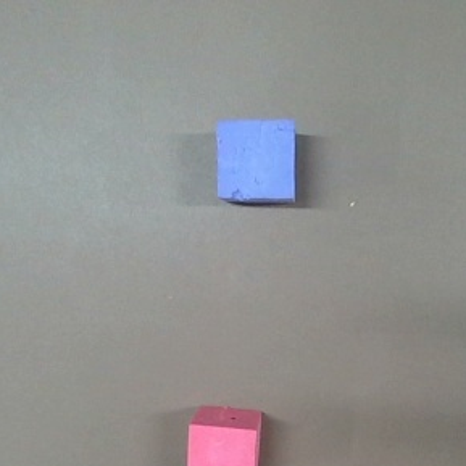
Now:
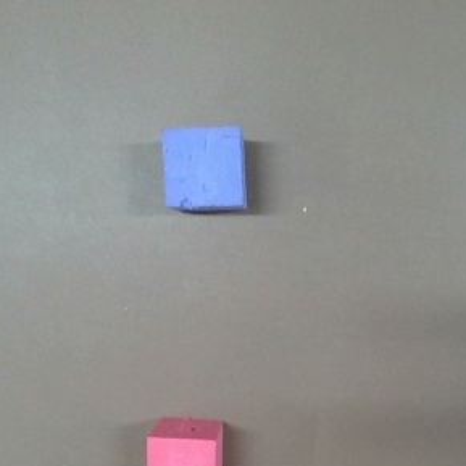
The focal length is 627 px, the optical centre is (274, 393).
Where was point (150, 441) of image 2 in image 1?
[192, 428]
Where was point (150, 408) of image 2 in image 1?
[190, 396]
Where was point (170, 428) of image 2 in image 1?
[210, 416]
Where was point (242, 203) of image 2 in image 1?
[292, 196]
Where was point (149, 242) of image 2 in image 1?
[196, 232]
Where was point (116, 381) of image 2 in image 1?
[158, 368]
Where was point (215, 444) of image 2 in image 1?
[254, 433]
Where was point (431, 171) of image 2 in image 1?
out of view
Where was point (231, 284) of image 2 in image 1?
[275, 276]
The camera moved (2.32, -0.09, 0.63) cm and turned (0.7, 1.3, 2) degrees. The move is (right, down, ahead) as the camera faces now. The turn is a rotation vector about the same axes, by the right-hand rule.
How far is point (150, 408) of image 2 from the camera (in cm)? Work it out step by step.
Match in image 1: (190, 396)
Lens distortion: small
With the camera's turn undone = (190, 396) rotated by (-0.7, -1.3, -2) degrees = (176, 407)
Parallax in x = 176 − 150 = 26 px
Pixels from centre = 176 − 274 = -98 px
Depth = (focal length × move right − pixels from centre × move ahead) / parallax = (627 × 2.32 − (-98) × 0.63) / 26 = (1454.64 − (-61.74)) / 26 = 1516.38 / 26 = 58.3 cm
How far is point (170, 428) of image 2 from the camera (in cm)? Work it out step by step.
Match in image 1: (210, 416)
Lens distortion: small
With the camera's turn undone = (210, 416) rotated by (-0.7, -1.3, -2) degrees = (197, 426)
Parallax in x = 197 − 170 = 27 px
Pixels from centre = 197 − 274 = -77 px
Depth = (focal length × move right − pixels from centre × move ahead) / parallax = (627 × 2.32 − (-77) × 0.63) / 27 = (1454.64 − (-48.51)) / 27 = 1503.15 / 27 = 55.7 cm
